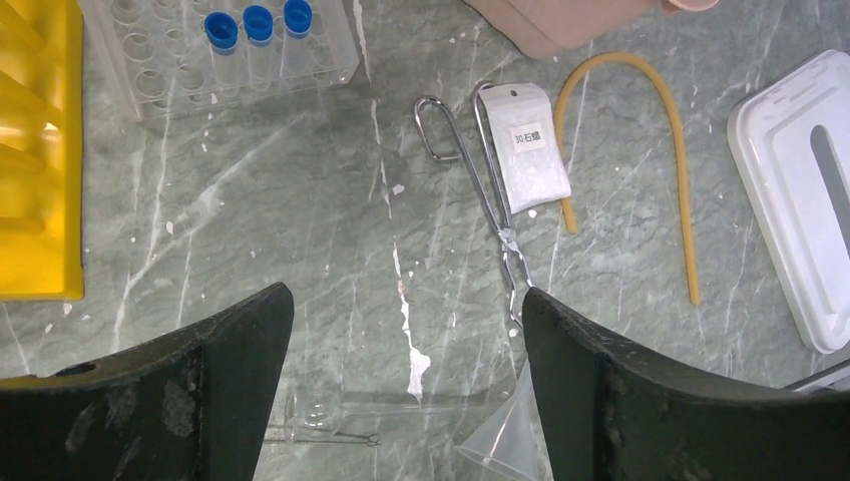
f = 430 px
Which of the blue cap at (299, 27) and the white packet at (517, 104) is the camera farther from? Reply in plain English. Out of the blue cap at (299, 27) and the white packet at (517, 104), the one further from the camera is the white packet.
